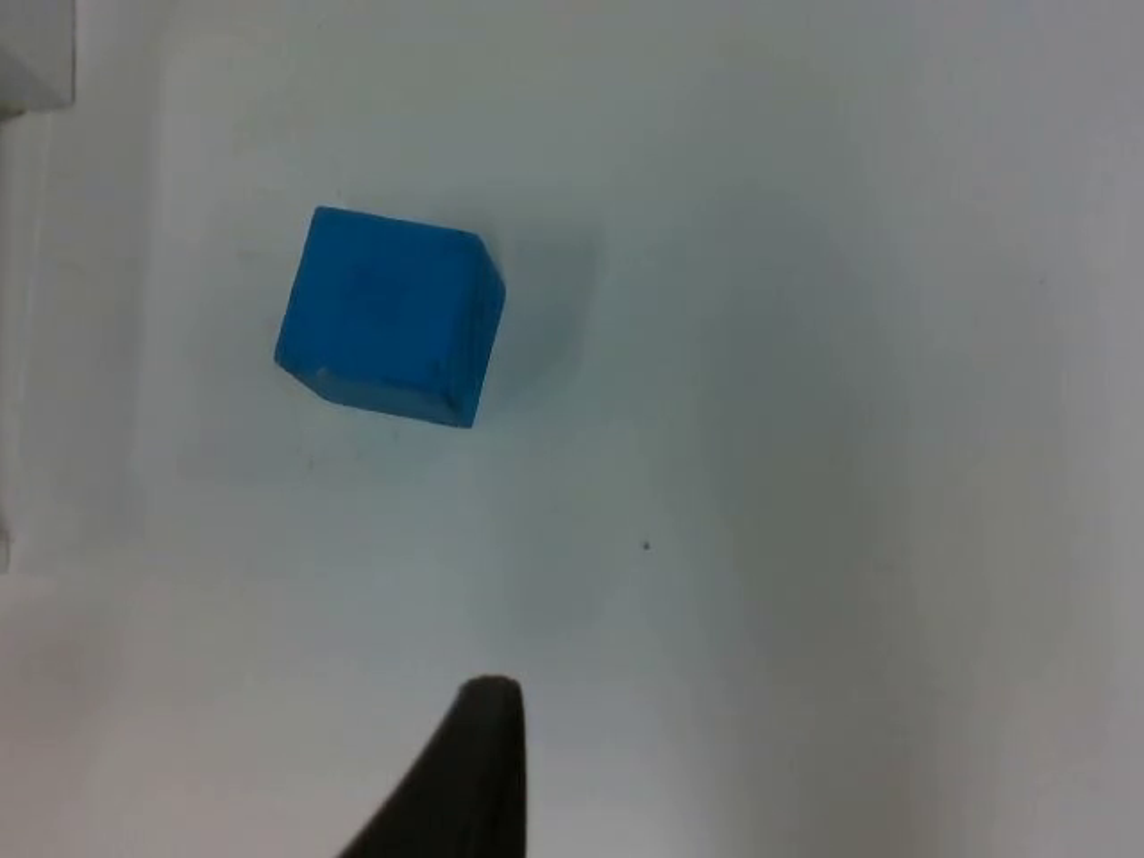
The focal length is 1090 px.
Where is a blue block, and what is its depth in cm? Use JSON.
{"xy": [395, 308], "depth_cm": 31.2}
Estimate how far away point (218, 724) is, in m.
0.345
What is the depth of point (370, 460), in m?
0.357
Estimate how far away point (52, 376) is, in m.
0.375
